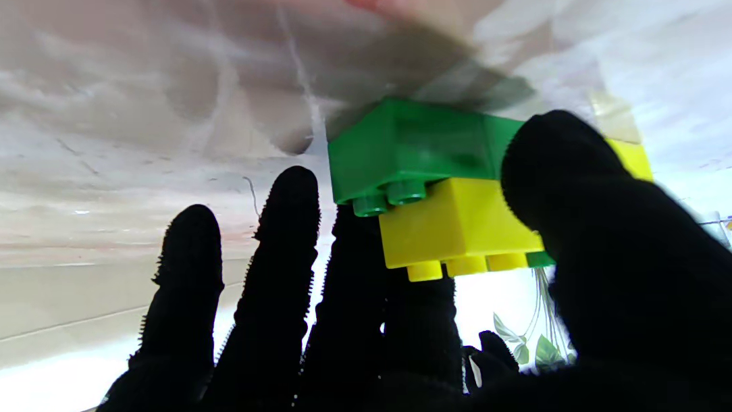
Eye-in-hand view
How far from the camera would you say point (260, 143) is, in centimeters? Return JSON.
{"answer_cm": 11.0}
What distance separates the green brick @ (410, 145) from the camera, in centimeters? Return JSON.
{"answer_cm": 8.6}
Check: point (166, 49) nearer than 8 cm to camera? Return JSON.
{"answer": true}
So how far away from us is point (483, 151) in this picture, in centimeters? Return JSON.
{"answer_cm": 9.8}
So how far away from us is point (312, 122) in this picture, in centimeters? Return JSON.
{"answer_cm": 9.9}
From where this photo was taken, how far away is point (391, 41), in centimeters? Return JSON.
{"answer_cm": 6.9}
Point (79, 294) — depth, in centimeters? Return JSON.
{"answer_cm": 34.6}
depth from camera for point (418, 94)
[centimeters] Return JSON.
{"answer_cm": 8.9}
